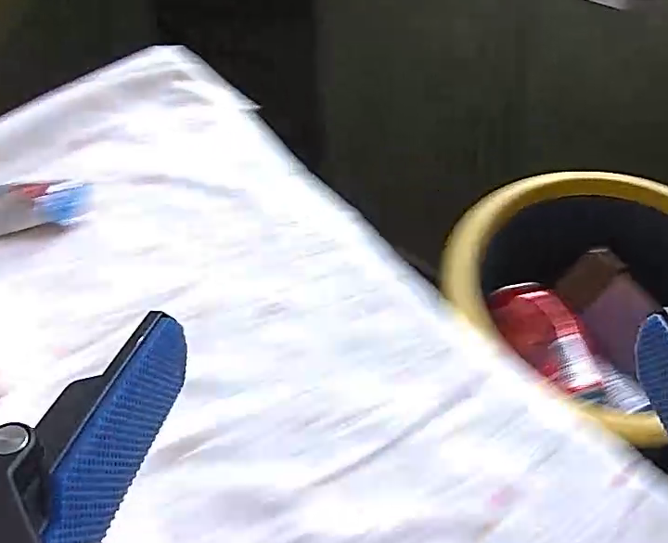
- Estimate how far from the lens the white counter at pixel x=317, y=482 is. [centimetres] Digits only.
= 23.0
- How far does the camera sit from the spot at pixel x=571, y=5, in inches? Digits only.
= 24.1
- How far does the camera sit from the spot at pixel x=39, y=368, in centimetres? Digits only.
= 27.1
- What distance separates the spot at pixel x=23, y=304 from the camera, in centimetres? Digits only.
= 30.0
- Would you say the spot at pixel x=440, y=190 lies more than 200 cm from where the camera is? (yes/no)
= No
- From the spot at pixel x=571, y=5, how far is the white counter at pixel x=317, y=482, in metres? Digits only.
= 0.642
